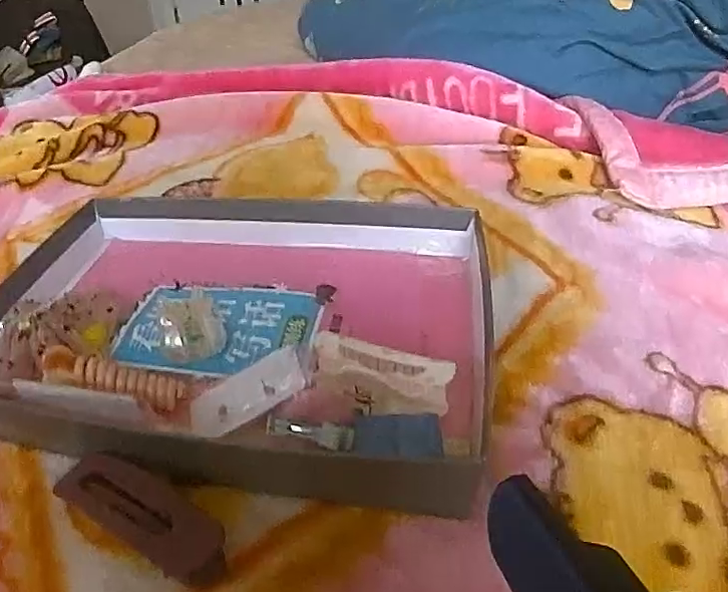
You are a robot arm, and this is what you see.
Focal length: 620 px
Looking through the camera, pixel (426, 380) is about 0.300m away.
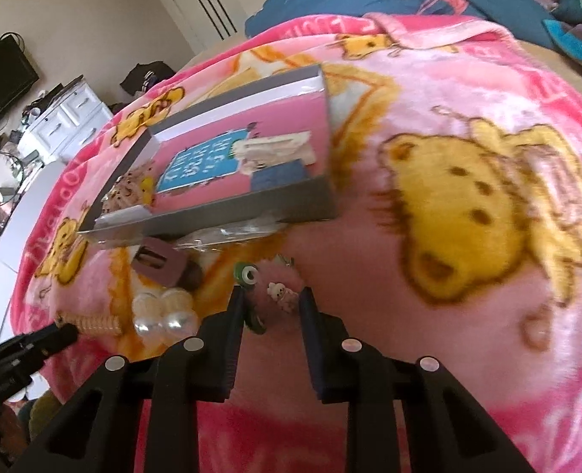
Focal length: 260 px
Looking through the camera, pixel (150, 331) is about 0.142m away.
